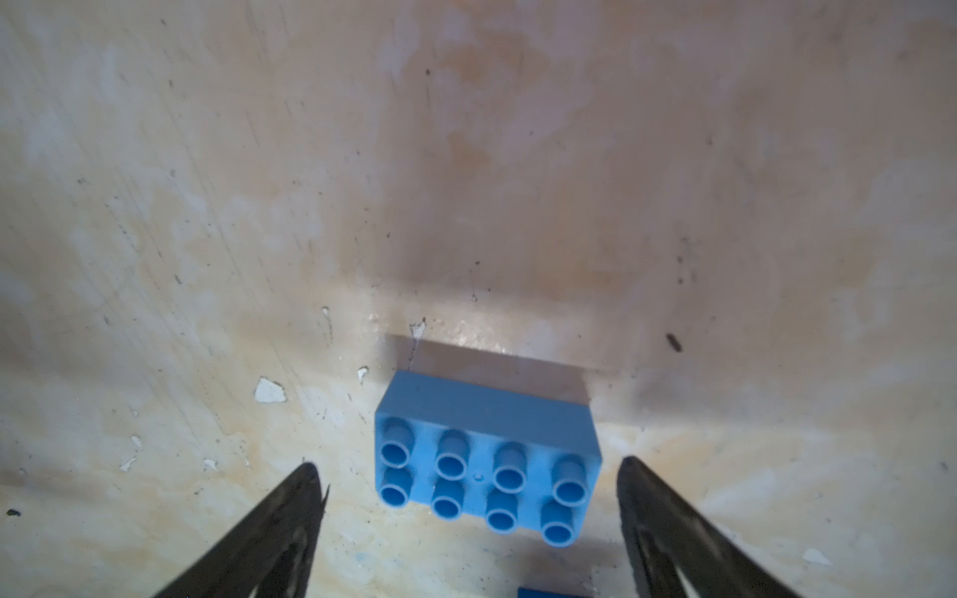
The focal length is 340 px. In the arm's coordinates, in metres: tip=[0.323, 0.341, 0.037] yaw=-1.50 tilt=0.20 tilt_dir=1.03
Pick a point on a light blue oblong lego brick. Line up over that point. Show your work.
Light blue oblong lego brick: pixel (487, 460)
Spot straight below the gripper: (470, 475)
Gap right in the image ≈ 0.004 m
Gap up in the image ≈ 0.004 m
Image right, in the arm's axes = (cos(yaw), sin(yaw)) = (cos(-1.50), sin(-1.50)) = (0.071, -0.997)
Image up, in the arm's axes = (-sin(yaw), cos(yaw)) = (0.997, 0.071)
Move = gap right × image right + gap up × image up = 0.004 × (0.071, -0.997) + 0.004 × (0.997, 0.071) = (0.004, -0.004) m
New position = tip + move = (0.323, 0.341) + (0.004, -0.004) = (0.327, 0.337) m
Length of the move = √(0.004² + (-0.004)²) = 0.006 m
Already lined up (within 0.02 m)? 0.006 < 0.02, so yes
